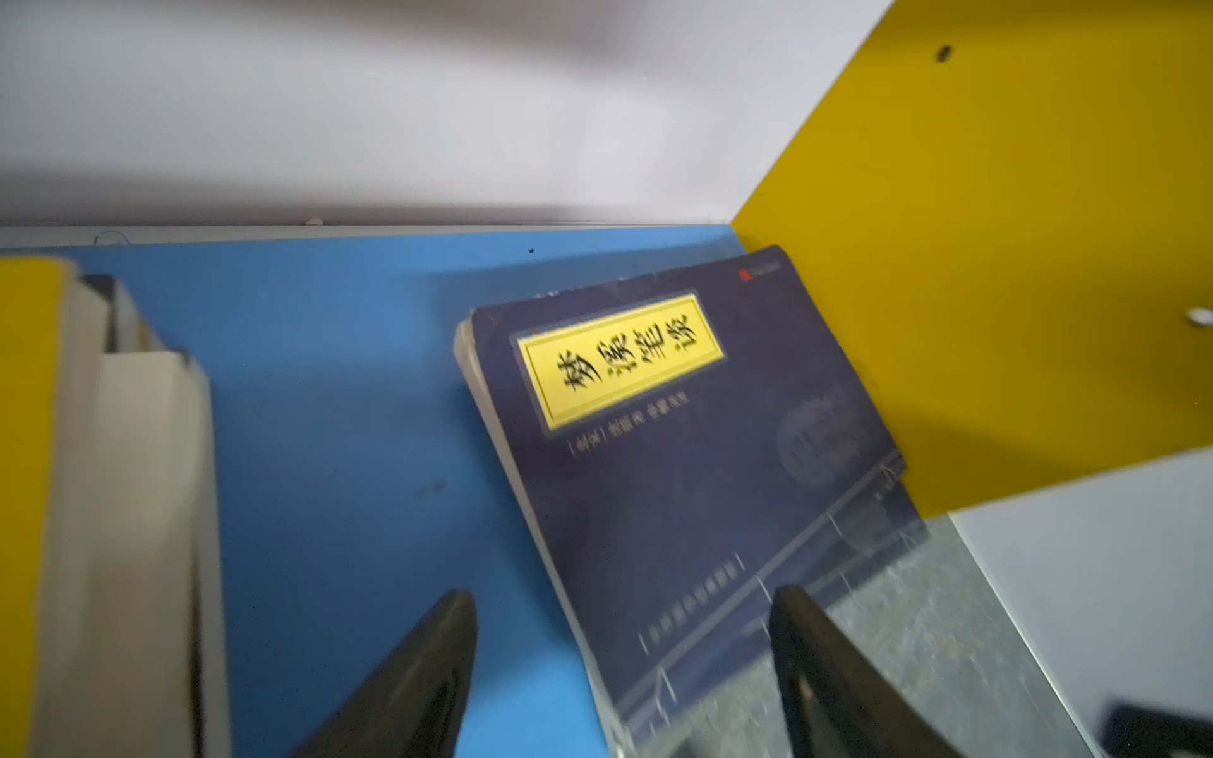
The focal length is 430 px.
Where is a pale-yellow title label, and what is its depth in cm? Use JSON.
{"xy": [596, 361], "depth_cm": 15.6}
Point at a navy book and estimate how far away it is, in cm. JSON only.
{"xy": [697, 448], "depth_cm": 16.4}
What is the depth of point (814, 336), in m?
0.223
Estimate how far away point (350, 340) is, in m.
0.160
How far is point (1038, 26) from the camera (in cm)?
15.5
